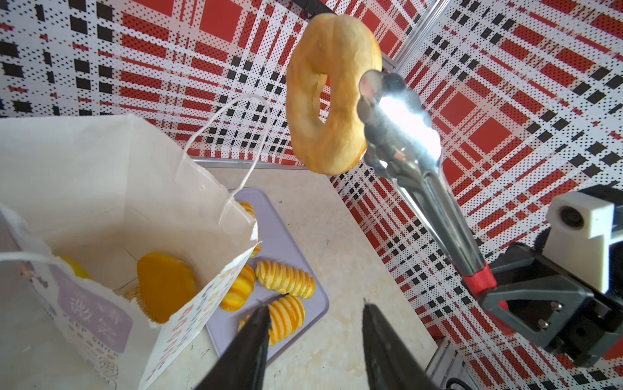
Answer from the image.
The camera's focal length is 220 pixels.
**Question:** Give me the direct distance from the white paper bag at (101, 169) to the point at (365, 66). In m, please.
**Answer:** About 0.330 m.

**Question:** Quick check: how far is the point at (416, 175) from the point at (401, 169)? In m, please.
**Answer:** About 0.010 m.

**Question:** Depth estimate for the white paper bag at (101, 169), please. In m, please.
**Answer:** About 0.269 m.

